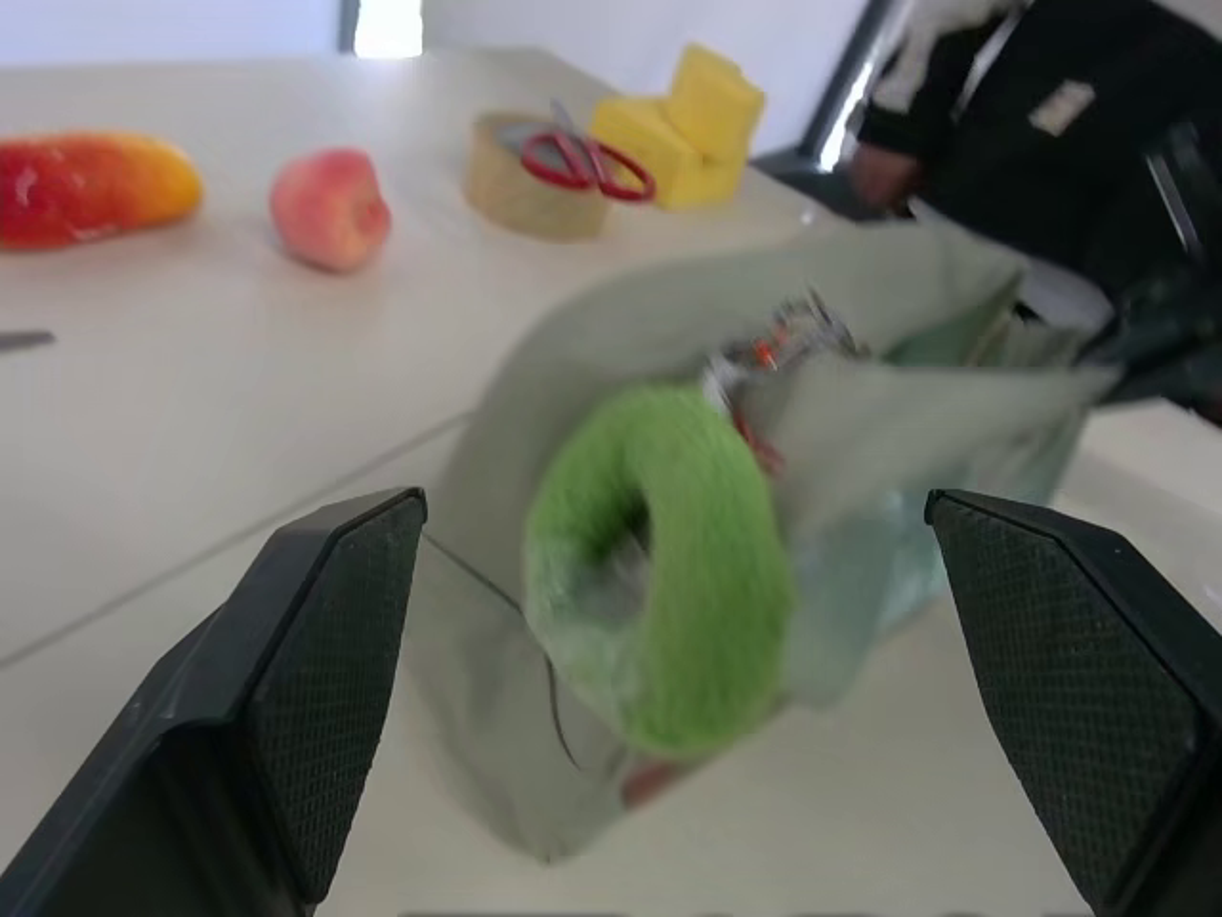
Sweeping sideways from the photo's centre, which direction gets you to the peach before you hit the edge, left or right? Answer: Left
In the camera image, the peach is absent from which side of the green plush keychain: right or left? Answer: Right
If the photo were read like a map with north at the top, which of the peach or the green plush keychain would be further north? Answer: The peach
Which would a lidar pulse from the camera bounce back from later: the peach or the green plush keychain? Answer: The peach
For a loop over y counting up from 0 in top-left-origin pixel coordinates, which is reached first, the peach or the green plush keychain? Answer: The peach
